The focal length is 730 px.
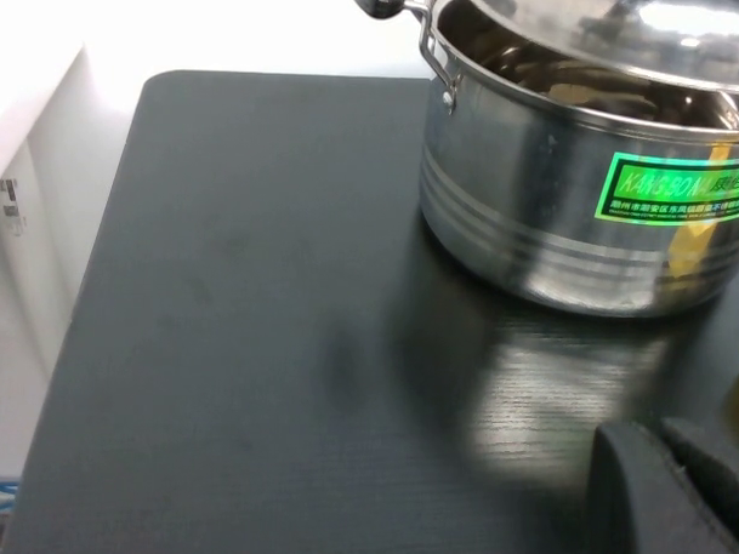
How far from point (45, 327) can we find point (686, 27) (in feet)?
2.40

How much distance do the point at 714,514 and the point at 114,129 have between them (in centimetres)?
74.4

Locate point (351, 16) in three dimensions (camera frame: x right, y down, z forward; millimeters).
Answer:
(-17, -238, 677)

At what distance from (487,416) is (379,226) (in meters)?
0.16

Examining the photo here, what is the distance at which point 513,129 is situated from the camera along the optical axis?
0.36 m

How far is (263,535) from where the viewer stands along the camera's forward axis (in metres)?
0.30

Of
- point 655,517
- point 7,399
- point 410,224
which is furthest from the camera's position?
point 7,399

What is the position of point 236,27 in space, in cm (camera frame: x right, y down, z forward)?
(-12.3, -23.0, 68.2)

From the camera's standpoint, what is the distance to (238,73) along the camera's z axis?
0.64 meters

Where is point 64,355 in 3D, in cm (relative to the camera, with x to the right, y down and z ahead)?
(-15.3, 4.0, 36.9)

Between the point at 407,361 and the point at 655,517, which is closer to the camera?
the point at 655,517

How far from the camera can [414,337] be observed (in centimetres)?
39.5

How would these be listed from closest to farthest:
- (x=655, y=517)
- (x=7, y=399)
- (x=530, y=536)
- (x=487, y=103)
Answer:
(x=655, y=517) → (x=530, y=536) → (x=487, y=103) → (x=7, y=399)

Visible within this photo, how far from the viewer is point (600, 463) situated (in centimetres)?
10.9

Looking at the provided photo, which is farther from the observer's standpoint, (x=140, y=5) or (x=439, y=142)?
(x=140, y=5)

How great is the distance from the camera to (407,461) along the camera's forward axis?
331 millimetres

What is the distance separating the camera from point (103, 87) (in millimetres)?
720

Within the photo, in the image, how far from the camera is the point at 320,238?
459 millimetres

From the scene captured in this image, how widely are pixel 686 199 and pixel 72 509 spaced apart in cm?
31.2

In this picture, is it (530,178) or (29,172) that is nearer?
(530,178)

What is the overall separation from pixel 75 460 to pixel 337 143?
312 millimetres

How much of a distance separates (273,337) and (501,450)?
0.430ft

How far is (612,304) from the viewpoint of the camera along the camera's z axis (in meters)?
0.41
